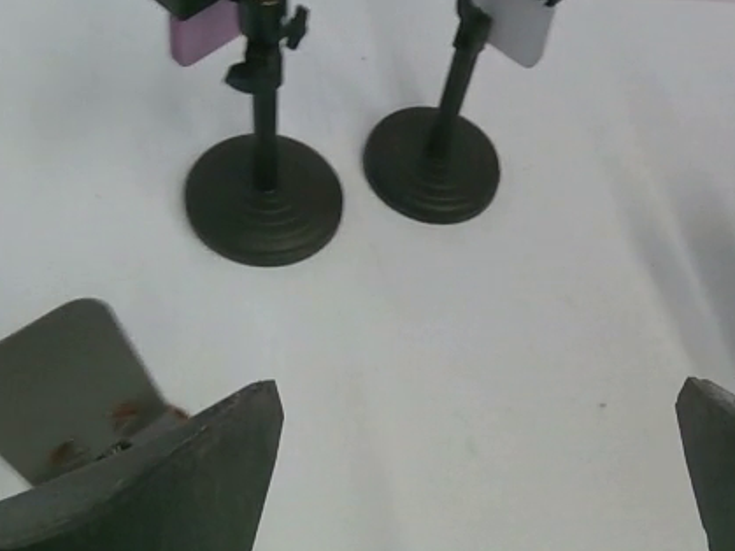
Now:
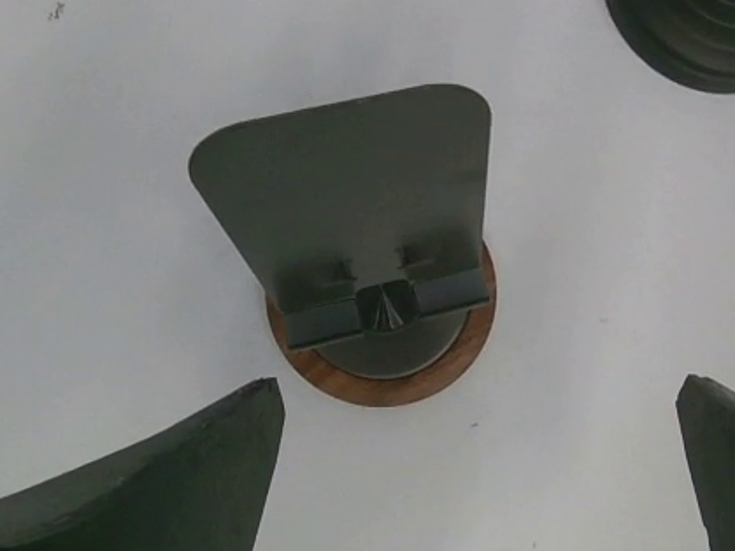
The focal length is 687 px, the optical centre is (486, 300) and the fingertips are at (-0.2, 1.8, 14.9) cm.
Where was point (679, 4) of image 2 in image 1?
[247, 225]
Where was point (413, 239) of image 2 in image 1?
[116, 407]
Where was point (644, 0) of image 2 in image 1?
[226, 233]
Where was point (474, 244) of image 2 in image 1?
[158, 398]
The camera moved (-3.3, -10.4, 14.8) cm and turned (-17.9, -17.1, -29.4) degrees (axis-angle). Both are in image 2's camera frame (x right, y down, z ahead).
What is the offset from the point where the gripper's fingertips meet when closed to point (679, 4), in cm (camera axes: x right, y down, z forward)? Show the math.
In image 1: (247, 225)
Lens distortion: small
Without the rotation = (247, 225) rotated by (17.9, 17.1, 29.4) degrees = (568, -56)
Shift in x = 568 - 679 = -111 px
Pixels from centre = 568 - 486 = 82 px
Depth = (focal length * move right - pixels from centre * move ahead) / shift = (687 * (-3.3) - 82 * 14.8) / (-111) = (-2267.1 - 1213.6) / (-111) = -3480.7 / (-111) = 31.4 cm
Right of the camera = (x - centre x) * depth / focal length = (679 - 486) * 31.4 / 687 = 8.8 cm
Down from the camera = (y - centre y) * depth / focal length = (4 - 300) * 31.4 / 687 = -13.5 cm
From the fingertips = (right, down, depth) - fingertips = (8.8, -13.5, 31.4) - (-0.2, 1.8, 14.9) = (9.0, -15.3, 16.5) cm
Would the fingertips close on that exact spot? no
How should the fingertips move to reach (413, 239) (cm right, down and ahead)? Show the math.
In image 1: (116, 407)
Lens distortion: small
Without the rotation = (116, 407) rotated by (17.9, 17.1, 29.4) degrees = (383, 65)
Shift in y = 65 - 239 = -174 px
Pixels from centre = 65 - 300 = -235 px
Depth = (focal length * move down - pixels from centre * move ahead) / shift = (687 * (-10.4) - (-235) * 14.8) / (-174) = (-7144.8 - (-3478)) / (-174) = -3666.8 / (-174) = 21.1 cm
Right of the camera = (x - centre x) * depth / focal length = (413 - 486) * 21.1 / 687 = -2.2 cm
Down from the camera = (y - centre y) * depth / focal length = (239 - 300) * 21.1 / 687 = -1.9 cm
From the fingertips = (right, down, depth) - fingertips = (-2.2, -1.9, 21.1) - (-0.2, 1.8, 14.9) = (-2.0, -3.7, 6.2) cm
Would the fingertips close on that exact spot? no
